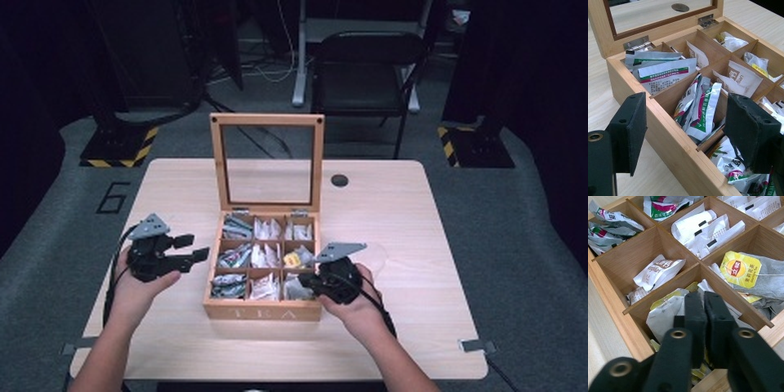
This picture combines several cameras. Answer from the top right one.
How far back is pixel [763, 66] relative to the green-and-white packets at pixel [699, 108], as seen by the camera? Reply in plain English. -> Around 0.086 m, I think.
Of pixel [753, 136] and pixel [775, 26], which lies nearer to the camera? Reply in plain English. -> Pretty sure it's pixel [753, 136].
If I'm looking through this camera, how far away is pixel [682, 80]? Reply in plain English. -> It's 0.203 m away.
